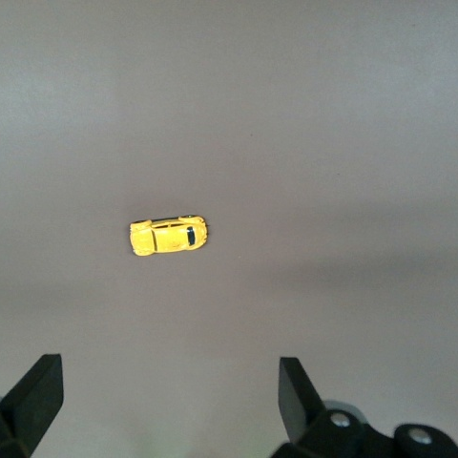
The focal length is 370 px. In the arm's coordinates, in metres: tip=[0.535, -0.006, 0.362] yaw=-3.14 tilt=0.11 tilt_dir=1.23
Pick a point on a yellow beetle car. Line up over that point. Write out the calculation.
Yellow beetle car: pixel (167, 236)
Spot straight below the gripper: (196, 218)
Gap right in the image ~ -0.039 m
Gap up in the image ~ -0.020 m
Image right, in the arm's axes = (cos(yaw), sin(yaw)) = (cos(-3.14), sin(-3.14)) = (-1.000, -0.002)
Image up, in the arm's axes = (-sin(yaw), cos(yaw)) = (0.002, -1.000)
Move = gap right * image right + gap up * image up = -0.039 * (-1.000, -0.002) + (-0.020) * (0.002, -1.000) = (0.039, 0.020) m
New position = tip + move = (0.535, -0.006) + (0.039, 0.020) = (0.574, 0.014) m
Length of the move = sqrt(0.039**2 + 0.020**2) = 0.044 m
Lined up already (within 0.02 m)? 0.044 >= 0.02, so no
